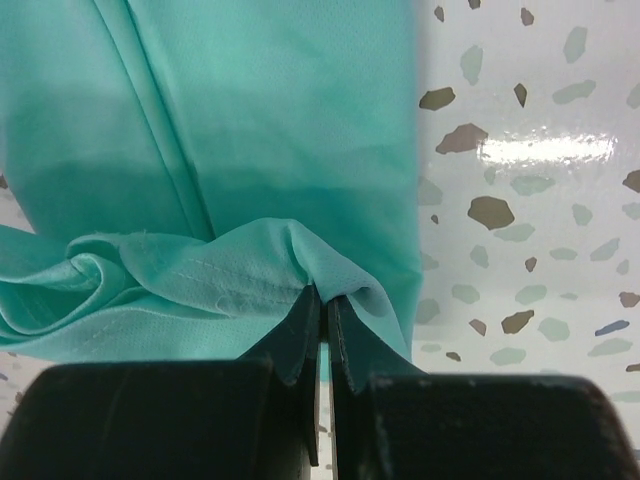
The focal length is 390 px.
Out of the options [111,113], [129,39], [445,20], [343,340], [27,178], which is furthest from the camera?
[27,178]

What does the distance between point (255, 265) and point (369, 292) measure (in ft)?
0.145

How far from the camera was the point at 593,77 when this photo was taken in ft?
0.470

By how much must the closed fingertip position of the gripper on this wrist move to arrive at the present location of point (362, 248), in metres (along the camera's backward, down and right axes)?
(-0.044, -0.017, 0.018)

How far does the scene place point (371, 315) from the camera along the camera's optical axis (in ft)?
0.517

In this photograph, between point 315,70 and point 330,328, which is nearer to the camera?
point 330,328

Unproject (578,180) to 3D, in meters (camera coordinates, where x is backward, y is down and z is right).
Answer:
(-0.165, -0.028, 0.106)

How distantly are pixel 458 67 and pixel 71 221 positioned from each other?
0.220 meters

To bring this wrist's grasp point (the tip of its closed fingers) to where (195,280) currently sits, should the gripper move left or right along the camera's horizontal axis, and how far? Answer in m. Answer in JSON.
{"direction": "left", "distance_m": 0.051}

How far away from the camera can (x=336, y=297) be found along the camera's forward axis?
12.6 cm

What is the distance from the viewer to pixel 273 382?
0.129 ft

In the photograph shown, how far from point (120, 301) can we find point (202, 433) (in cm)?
17.1

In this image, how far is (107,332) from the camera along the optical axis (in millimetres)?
177

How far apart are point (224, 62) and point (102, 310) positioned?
0.120 metres

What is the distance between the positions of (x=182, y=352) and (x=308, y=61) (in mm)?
138

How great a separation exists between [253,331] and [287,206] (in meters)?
0.063

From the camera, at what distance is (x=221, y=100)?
0.562 ft

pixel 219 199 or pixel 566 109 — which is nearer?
pixel 566 109

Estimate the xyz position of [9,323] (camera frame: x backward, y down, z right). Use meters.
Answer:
(-0.174, 0.035, -0.143)

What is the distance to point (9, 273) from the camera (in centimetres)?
16.4

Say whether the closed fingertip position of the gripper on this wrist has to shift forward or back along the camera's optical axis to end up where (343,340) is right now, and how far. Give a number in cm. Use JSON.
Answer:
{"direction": "back", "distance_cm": 5.9}

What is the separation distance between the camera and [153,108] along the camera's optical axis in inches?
7.04

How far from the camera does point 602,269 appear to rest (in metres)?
0.185

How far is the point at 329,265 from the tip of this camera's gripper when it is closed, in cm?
1.8

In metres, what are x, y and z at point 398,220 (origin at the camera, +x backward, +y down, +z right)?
(-0.185, -0.012, 0.033)

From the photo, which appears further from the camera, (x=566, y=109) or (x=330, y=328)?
(x=566, y=109)

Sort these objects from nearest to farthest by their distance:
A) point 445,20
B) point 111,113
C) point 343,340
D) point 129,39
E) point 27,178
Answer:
1. point 343,340
2. point 445,20
3. point 129,39
4. point 111,113
5. point 27,178
